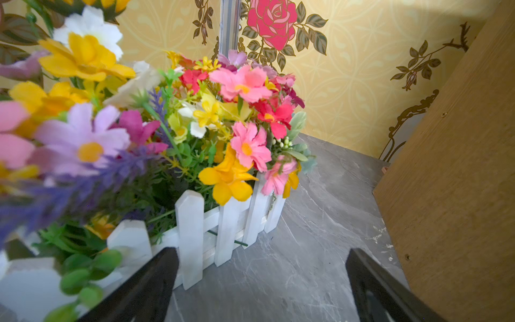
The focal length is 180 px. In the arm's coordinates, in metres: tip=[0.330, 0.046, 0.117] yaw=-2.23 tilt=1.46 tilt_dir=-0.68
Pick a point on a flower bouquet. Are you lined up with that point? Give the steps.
Flower bouquet: pixel (124, 163)
Spot straight below the gripper: below the image
Offset right in the image ≈ -0.059 m
Offset up in the image ≈ 0.002 m
Image right, in the arm's axes = (cos(yaw), sin(yaw)) = (cos(-2.23), sin(-2.23)) = (-0.612, -0.790)
Image up, in the arm's axes = (-sin(yaw), cos(yaw)) = (0.790, -0.612)
Move = offset right · image right + offset up · image up = -0.059 · (-0.612, -0.790) + 0.002 · (0.790, -0.612) = (0.038, 0.045) m
New position = tip + move = (0.330, 0.046) + (0.038, 0.045) = (0.368, 0.091) m
Distance to move = √(0.038² + 0.045²) = 0.059 m
Lined up (within 0.02 m)? 0.059 ≥ 0.02, so no
